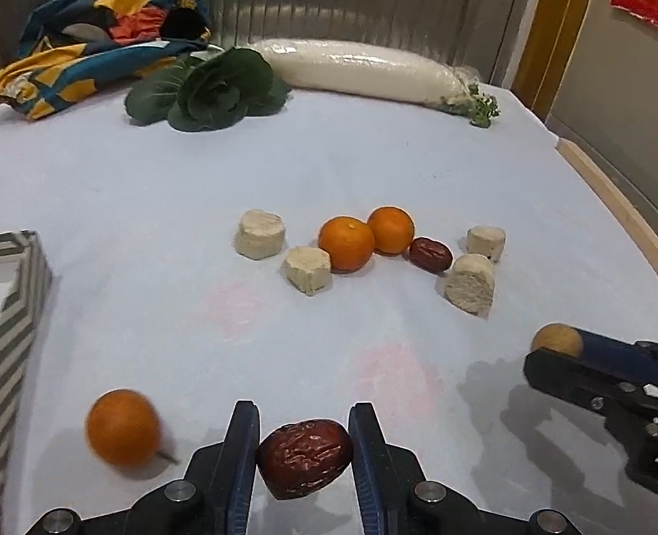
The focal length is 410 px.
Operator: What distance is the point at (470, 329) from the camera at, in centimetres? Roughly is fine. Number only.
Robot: 23
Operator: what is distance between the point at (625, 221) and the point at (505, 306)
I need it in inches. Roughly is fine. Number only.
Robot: 11
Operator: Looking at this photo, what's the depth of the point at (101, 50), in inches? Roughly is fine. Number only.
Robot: 15
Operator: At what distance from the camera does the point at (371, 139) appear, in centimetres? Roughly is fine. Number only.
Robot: 40
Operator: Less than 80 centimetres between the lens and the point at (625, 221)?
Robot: Yes
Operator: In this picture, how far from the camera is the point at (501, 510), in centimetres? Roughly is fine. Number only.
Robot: 15
